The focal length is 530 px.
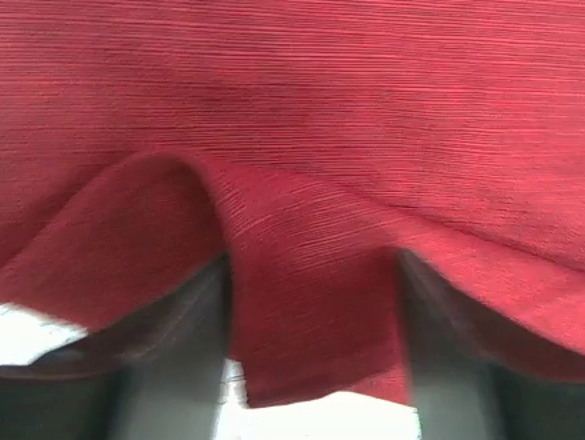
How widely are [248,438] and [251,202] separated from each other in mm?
96

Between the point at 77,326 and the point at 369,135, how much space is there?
0.099 metres

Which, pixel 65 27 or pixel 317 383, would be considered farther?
pixel 317 383

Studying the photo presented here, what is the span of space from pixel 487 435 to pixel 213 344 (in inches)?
2.45

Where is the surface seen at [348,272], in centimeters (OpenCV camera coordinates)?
(1.6, 1.5, 14.8)

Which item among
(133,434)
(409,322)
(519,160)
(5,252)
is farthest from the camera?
(519,160)

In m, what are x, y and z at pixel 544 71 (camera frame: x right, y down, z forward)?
(0.076, -0.044, 0.150)

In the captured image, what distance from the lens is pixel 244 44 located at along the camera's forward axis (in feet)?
0.435

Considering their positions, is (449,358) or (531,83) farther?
(531,83)

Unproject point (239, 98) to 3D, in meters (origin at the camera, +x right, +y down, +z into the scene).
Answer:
(-0.014, -0.032, 0.138)

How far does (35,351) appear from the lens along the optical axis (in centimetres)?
15.9

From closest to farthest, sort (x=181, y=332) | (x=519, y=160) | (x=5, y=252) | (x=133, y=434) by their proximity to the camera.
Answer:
(x=133, y=434), (x=181, y=332), (x=5, y=252), (x=519, y=160)

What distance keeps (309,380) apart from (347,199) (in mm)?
55

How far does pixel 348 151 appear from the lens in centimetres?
15.0

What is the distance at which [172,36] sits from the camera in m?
0.129

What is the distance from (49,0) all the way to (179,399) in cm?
9.5

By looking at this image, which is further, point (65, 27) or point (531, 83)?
point (531, 83)

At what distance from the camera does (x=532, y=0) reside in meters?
0.140

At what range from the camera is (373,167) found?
0.153 m

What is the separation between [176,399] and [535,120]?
131 mm

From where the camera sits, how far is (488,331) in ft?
0.284

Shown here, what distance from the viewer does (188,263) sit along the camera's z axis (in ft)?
0.486

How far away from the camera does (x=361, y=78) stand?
14.1 cm
